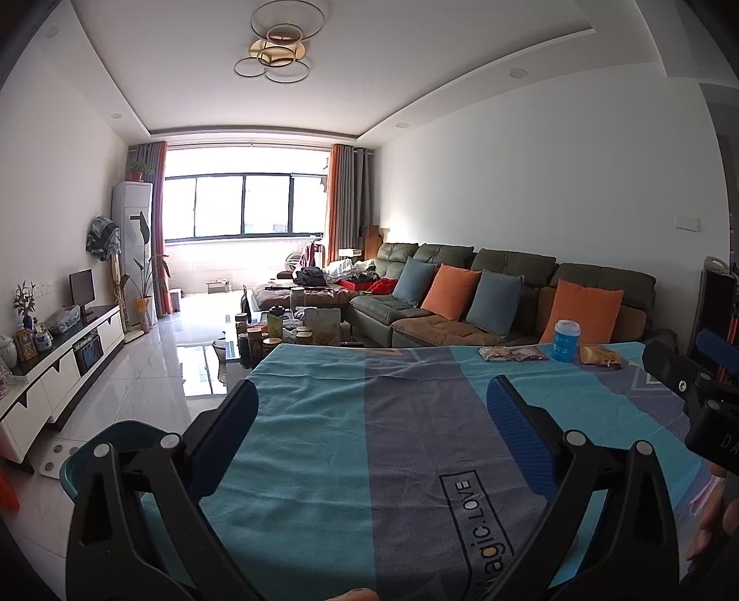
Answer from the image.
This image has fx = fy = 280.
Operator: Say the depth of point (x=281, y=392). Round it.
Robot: Its depth is about 37 cm.
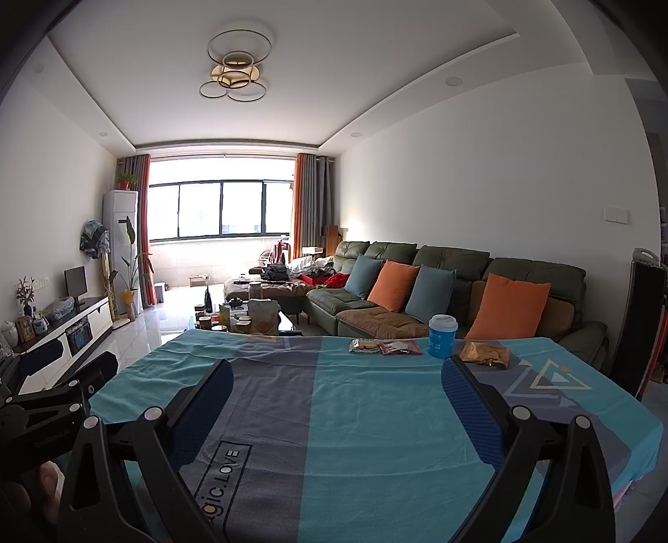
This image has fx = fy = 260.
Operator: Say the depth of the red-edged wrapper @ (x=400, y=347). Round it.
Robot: Its depth is about 52 cm.
